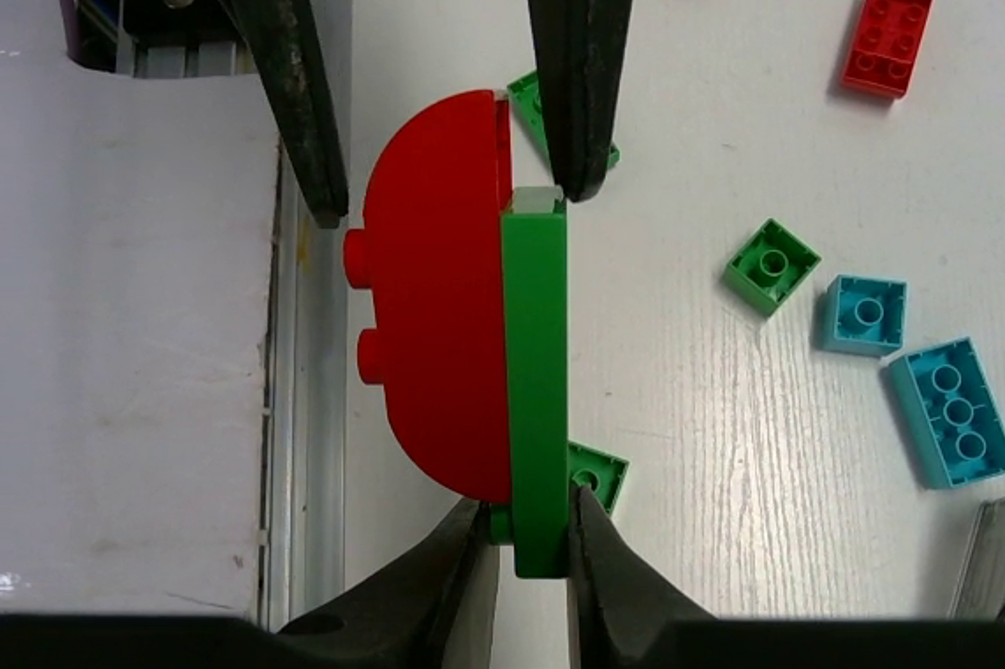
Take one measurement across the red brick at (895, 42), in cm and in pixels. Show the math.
Real size ≈ 3.3 cm
Edge pixels: (854, 30), (920, 49)
Size in pixels = √((920 - 854)² + (49 - 30)²) = 69 px
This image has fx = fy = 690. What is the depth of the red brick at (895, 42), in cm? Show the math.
Distance = focal length × real size / size in pixels = 690 × 3.3 / 69 = 33.0 cm
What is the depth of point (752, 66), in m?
0.363
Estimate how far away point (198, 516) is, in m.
0.344
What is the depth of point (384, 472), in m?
0.346
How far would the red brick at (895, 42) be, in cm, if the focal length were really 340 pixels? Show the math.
Distance = focal length × real size / size in pixels = 340 × 3.3 / 69 = 16.3 cm
